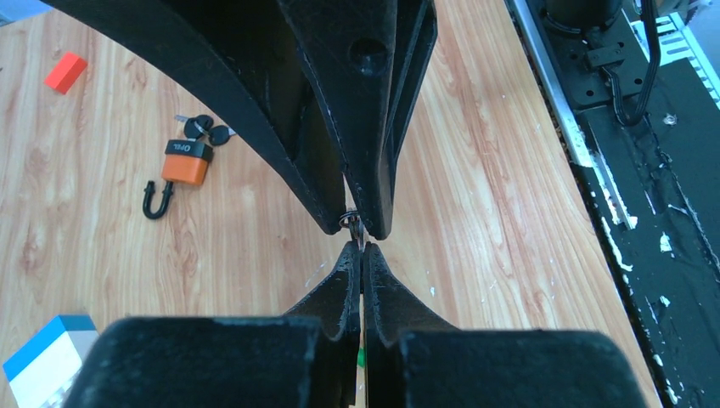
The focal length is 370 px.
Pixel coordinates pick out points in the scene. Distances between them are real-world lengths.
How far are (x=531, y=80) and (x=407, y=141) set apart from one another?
0.129 m

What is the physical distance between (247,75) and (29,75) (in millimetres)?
600

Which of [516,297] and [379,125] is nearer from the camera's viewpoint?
[379,125]

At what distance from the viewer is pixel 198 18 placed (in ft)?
0.223

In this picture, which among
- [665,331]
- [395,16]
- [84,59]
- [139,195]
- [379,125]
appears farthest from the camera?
[84,59]

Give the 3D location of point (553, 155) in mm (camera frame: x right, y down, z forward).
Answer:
(162, -45, 318)

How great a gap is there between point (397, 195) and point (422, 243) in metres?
0.050

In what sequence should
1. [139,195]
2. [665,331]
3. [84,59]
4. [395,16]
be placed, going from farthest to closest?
[84,59] → [139,195] → [665,331] → [395,16]

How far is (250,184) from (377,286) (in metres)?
0.299

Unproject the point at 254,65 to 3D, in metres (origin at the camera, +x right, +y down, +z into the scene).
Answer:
(-0.026, -0.033, 0.084)

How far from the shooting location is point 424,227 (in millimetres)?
322

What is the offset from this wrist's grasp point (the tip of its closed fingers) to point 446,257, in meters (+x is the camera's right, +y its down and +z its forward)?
(0.069, 0.025, 0.161)

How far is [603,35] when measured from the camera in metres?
0.333

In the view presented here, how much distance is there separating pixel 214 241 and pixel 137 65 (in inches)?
10.50

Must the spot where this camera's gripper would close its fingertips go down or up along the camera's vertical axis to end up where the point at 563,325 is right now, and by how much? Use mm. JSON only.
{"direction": "down", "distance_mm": 72}

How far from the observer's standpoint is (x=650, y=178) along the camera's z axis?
29.6 centimetres

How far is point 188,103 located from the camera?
416 mm

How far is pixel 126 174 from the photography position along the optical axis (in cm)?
40.3

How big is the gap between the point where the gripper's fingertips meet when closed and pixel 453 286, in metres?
0.176

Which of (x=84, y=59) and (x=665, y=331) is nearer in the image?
(x=665, y=331)

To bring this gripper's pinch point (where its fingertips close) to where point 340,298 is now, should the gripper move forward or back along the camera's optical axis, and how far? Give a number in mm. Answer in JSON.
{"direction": "back", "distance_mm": 60}

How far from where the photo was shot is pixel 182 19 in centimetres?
6.5

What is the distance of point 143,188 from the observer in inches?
15.48

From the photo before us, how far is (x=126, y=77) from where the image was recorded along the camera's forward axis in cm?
44.7

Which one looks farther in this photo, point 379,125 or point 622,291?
point 622,291

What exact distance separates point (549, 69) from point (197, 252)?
37.9cm

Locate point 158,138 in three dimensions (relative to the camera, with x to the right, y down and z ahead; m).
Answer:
(-0.234, -0.077, 0.409)
